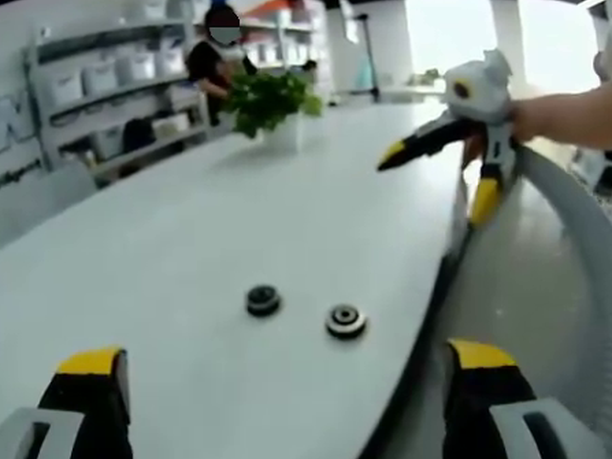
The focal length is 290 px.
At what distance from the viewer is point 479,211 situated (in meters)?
0.232

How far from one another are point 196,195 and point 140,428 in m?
0.617

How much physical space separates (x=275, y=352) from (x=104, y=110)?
109.30 inches

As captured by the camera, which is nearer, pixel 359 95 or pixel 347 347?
pixel 347 347

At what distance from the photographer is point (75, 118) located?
5.996ft

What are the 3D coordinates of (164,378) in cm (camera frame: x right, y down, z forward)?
(-14.7, 16.3, 25.8)

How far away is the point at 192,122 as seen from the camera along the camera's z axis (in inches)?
107.77

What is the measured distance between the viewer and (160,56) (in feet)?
6.082

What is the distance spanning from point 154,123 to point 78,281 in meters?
2.235

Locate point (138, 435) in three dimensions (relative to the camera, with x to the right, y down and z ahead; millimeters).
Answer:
(-153, 201, 194)

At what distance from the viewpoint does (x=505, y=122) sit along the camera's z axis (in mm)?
254

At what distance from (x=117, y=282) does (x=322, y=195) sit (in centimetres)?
44.4

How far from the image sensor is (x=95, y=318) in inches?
13.32

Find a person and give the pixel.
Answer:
(211,50)

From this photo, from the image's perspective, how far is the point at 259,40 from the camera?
3169mm

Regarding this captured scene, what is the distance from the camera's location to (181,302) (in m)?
0.369

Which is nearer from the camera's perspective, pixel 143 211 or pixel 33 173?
pixel 143 211

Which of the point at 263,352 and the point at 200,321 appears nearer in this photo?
the point at 263,352
